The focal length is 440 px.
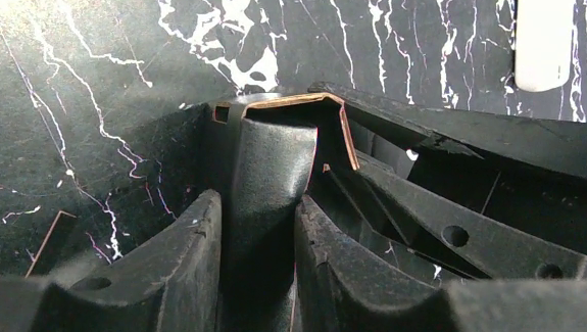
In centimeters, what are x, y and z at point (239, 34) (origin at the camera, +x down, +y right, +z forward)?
(-6.2, -2.6, 20.4)

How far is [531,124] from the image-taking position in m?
0.178

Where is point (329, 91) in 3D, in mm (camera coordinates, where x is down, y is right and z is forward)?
(-36, 17, 211)

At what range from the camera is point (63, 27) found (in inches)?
6.12

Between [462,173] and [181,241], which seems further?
[462,173]

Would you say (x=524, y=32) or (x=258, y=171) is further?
(x=524, y=32)

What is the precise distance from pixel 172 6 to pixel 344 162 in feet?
0.323

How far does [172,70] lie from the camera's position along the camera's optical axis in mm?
186

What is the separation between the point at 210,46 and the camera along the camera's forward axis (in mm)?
196

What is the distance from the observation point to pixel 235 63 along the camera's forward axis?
206mm

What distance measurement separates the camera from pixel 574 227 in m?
0.170

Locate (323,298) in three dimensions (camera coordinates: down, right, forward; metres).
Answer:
(0.021, 0.005, 0.071)

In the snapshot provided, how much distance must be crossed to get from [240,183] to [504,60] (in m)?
0.320

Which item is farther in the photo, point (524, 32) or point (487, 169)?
point (524, 32)

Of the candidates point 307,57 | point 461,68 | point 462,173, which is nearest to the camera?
point 462,173

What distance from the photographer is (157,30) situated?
7.04 inches

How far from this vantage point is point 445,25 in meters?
0.309

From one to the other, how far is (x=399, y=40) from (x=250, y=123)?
18.4cm

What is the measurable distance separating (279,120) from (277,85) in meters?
0.092

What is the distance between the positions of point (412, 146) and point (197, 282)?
0.148 meters

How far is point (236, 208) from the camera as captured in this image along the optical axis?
0.431 feet

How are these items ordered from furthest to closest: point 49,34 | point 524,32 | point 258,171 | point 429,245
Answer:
point 524,32, point 429,245, point 49,34, point 258,171

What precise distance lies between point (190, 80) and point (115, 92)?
0.034 metres
